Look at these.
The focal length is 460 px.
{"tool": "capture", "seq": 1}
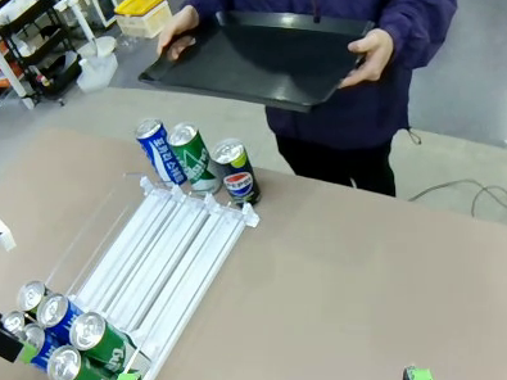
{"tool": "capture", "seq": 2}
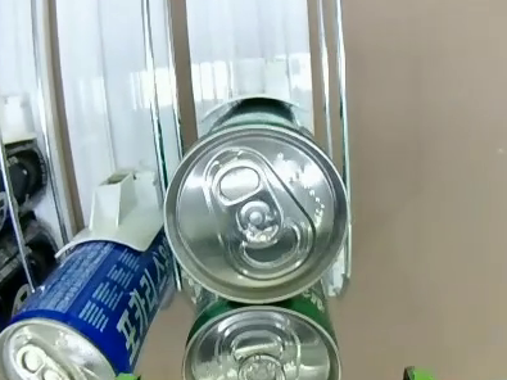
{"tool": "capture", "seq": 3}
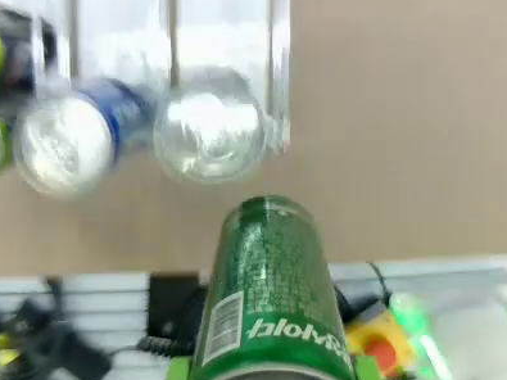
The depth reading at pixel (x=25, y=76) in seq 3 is 281 millimetres.
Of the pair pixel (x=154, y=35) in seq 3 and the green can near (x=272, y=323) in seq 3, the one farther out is pixel (x=154, y=35) in seq 3.
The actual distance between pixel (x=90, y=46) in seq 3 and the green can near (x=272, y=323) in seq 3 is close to 283 millimetres.
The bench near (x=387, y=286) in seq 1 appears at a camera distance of 615 millimetres.
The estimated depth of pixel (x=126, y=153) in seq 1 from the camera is 965 millimetres.
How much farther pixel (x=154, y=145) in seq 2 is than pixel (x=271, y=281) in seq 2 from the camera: 127 millimetres.
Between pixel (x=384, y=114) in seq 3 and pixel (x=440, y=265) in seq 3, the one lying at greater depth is pixel (x=440, y=265) in seq 3.
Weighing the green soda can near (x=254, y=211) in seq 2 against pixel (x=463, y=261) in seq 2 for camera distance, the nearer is the green soda can near (x=254, y=211) in seq 2.
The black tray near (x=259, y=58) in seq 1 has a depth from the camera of 730 millimetres.
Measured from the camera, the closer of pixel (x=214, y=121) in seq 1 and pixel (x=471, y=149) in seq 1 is pixel (x=471, y=149) in seq 1.
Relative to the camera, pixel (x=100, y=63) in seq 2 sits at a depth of 248 millimetres.
